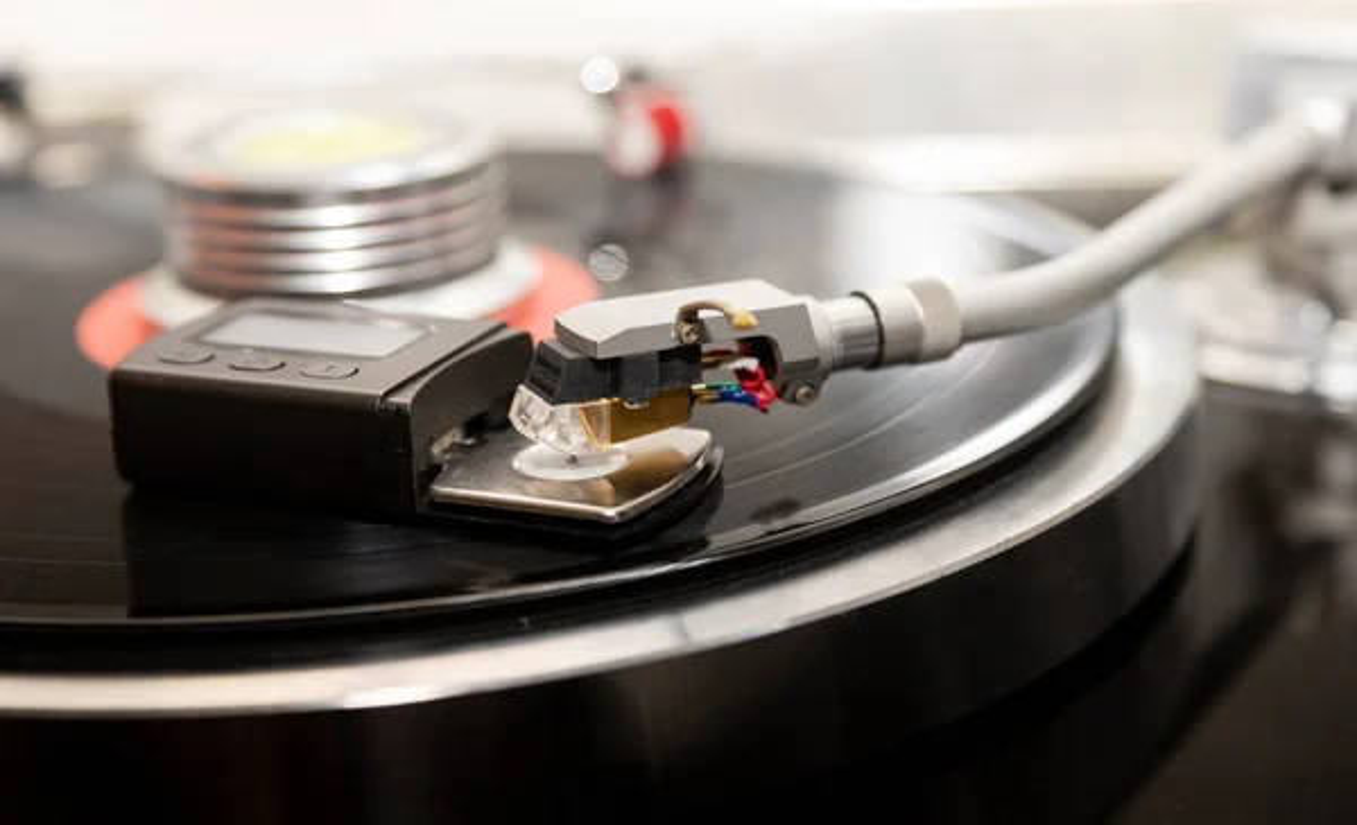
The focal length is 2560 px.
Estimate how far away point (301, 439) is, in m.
0.385
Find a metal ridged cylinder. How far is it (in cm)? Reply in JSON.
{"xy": [333, 202], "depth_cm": 49.1}
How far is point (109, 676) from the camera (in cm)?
35.5
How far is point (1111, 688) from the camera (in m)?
0.411
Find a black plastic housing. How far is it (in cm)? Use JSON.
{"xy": [304, 410], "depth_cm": 38.3}
